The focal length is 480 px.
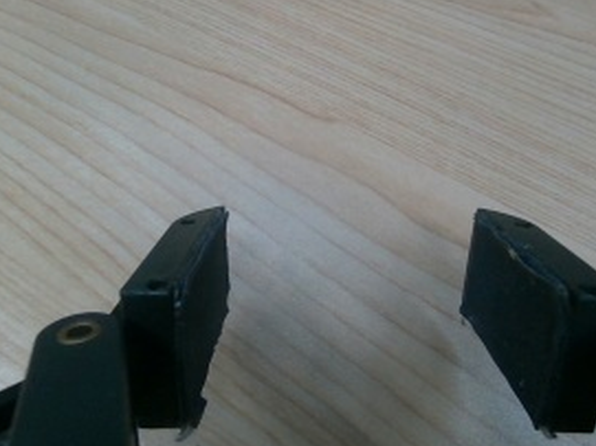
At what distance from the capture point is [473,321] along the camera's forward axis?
0.11 metres

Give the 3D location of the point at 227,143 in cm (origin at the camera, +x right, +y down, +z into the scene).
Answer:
(-2.1, -2.4, 14.3)

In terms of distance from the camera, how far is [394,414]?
0.344ft

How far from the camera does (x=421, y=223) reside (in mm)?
131

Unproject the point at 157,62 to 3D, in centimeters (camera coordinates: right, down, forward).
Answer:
(-4.7, -5.4, 16.1)

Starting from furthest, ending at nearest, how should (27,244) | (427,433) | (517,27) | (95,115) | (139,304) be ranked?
(517,27) → (95,115) → (27,244) → (427,433) → (139,304)

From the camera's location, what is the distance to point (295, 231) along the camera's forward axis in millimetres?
128

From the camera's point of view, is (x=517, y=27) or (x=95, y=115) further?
(x=517, y=27)

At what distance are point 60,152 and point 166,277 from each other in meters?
0.09

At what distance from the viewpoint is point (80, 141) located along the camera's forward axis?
14.2 cm

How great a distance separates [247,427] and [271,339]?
20 mm

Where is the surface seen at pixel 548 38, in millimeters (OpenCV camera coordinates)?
(91, -67, 173)

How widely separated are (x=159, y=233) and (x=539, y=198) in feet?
0.35

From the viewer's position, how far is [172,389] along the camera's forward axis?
72 mm

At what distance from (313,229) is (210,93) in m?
0.06

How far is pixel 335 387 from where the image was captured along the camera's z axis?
0.353 ft

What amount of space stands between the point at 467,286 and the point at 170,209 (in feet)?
0.26

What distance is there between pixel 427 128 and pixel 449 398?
0.08m

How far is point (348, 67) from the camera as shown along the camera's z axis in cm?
16.2

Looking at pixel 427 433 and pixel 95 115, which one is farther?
pixel 95 115

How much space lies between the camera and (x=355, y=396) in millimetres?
107

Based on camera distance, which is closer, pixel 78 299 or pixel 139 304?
pixel 139 304

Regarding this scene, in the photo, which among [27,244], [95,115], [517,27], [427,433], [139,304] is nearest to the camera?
[139,304]
